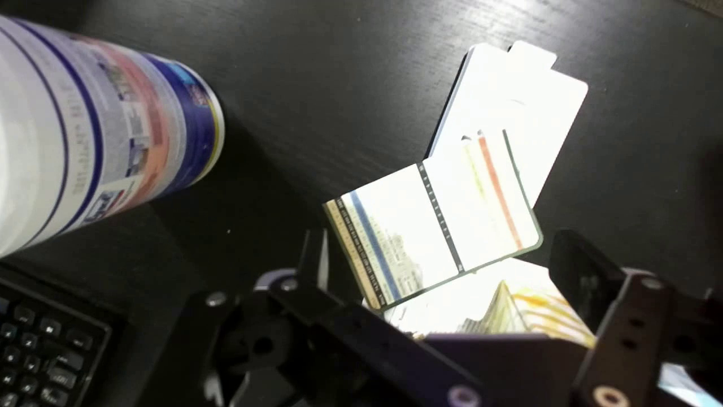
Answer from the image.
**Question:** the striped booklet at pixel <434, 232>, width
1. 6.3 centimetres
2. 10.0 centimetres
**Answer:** 2

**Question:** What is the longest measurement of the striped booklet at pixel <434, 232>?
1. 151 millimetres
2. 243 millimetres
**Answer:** 1

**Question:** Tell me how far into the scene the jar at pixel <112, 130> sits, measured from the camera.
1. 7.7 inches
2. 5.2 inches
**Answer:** 1

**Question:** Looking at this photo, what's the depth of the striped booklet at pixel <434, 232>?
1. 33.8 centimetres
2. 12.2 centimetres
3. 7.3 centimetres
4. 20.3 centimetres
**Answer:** 1

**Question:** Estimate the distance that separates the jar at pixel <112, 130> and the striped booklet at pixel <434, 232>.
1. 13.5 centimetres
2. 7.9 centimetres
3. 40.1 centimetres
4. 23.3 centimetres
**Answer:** 4

